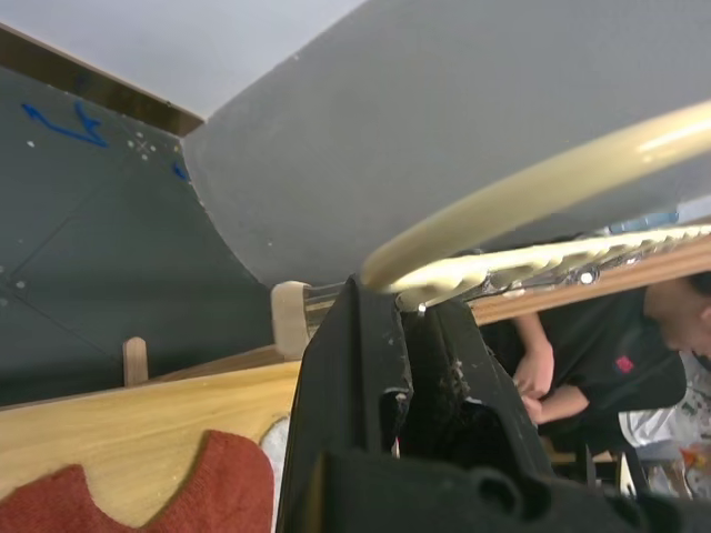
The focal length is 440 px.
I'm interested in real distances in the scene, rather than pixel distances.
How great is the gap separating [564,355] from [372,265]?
1.044 metres

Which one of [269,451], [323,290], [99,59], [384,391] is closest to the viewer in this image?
[384,391]

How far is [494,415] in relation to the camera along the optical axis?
61 mm

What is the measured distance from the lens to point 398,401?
6.1 cm

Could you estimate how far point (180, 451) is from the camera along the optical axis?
0.256m

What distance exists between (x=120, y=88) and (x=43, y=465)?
0.956m

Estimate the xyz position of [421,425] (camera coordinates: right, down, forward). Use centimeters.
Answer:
(1.0, 2.4, 6.7)

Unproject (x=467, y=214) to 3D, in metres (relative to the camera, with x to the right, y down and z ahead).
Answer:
(0.016, -0.008, 0.062)

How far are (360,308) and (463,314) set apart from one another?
1.8 centimetres

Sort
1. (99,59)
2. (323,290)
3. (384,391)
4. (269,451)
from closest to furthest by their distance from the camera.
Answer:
(384,391), (323,290), (269,451), (99,59)

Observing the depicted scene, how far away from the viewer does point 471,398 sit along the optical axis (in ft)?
0.202

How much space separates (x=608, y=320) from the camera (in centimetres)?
93.7

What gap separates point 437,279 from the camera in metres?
0.071

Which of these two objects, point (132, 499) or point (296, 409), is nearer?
point (296, 409)

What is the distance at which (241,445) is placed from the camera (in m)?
0.282

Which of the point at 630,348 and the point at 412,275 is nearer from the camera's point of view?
the point at 412,275

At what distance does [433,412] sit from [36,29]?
95.7 centimetres

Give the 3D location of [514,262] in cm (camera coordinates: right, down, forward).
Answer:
(2.9, -0.1, 8.0)

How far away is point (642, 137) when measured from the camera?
0.063 m

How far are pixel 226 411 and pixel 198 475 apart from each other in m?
0.047

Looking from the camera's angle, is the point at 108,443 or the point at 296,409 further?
the point at 108,443

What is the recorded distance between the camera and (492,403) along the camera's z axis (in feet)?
0.202
